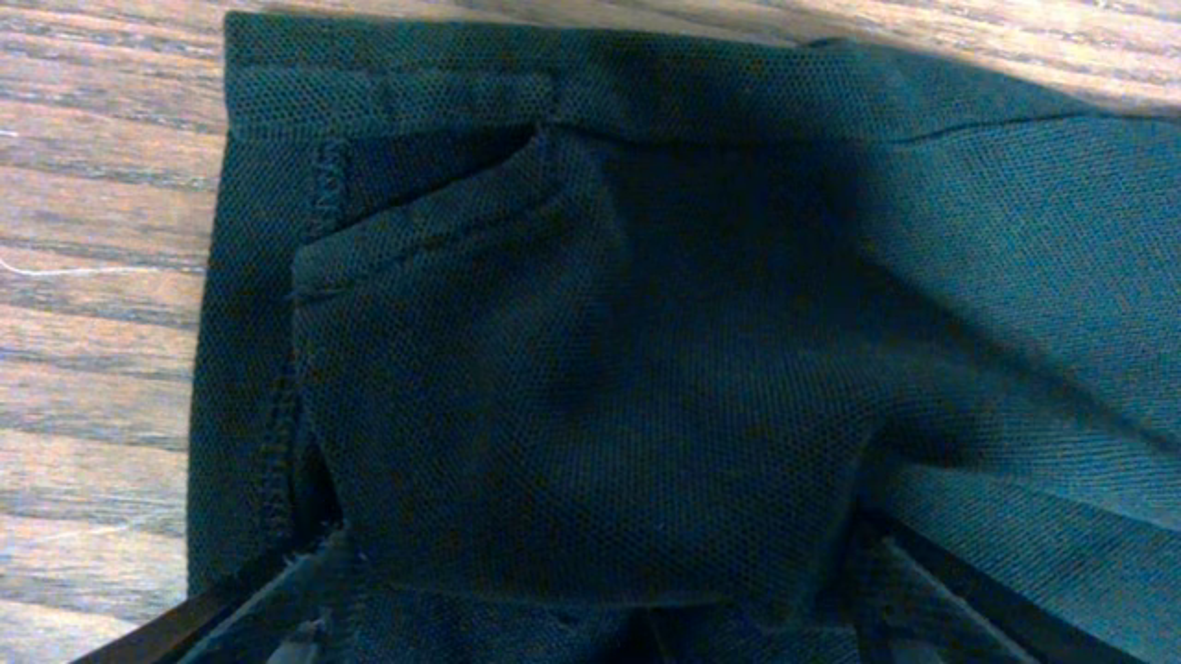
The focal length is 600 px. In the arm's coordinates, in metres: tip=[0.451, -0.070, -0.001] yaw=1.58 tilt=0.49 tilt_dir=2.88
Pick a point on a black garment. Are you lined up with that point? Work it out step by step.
Black garment: at (683, 305)
Going straight down, the gripper lands at: (589, 544)
Error right in the image ≈ 0.014 m
Error up in the image ≈ 0.038 m
Image right, in the arm's axes = (cos(yaw), sin(yaw)) = (cos(1.58), sin(1.58)) = (-0.009, 1.000)
Image up, in the arm's axes = (-sin(yaw), cos(yaw)) = (-1.000, -0.009)
Move = error right · image right + error up · image up = 0.014 · (-0.009, 1.000) + 0.038 · (-1.000, -0.009) = (-0.038, 0.014) m
Target = tip + move = (0.451, -0.070) + (-0.038, 0.014) = (0.413, -0.056) m
Distance to move = √((-0.038)² + 0.014²) = 0.040 m
Lined up (within 0.02 m)? 0.040 ≥ 0.02, so no
